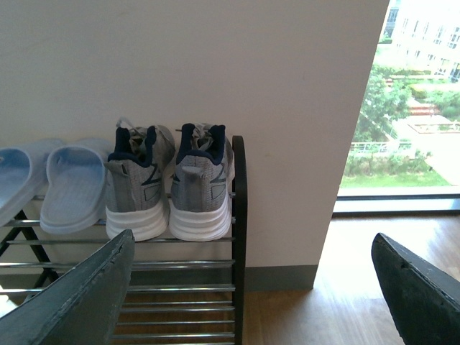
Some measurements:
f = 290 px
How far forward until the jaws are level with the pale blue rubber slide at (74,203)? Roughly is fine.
Approximately 10 inches.
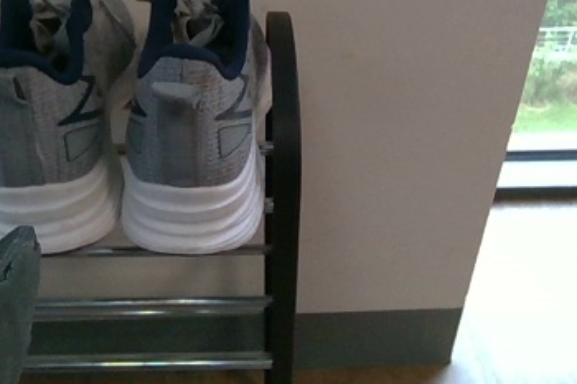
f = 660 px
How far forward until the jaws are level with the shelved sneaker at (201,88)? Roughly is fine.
Approximately 9 inches.
